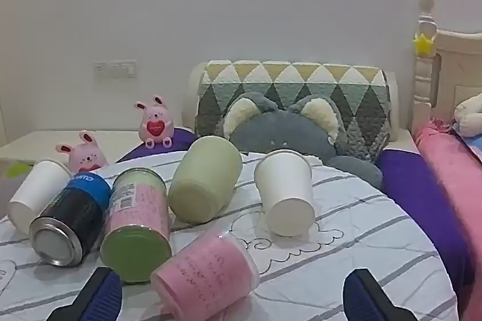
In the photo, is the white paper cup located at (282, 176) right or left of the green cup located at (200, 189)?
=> Right
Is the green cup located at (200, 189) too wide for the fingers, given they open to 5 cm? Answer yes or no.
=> Yes
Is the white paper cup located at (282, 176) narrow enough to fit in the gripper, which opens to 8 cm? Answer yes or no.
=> Yes
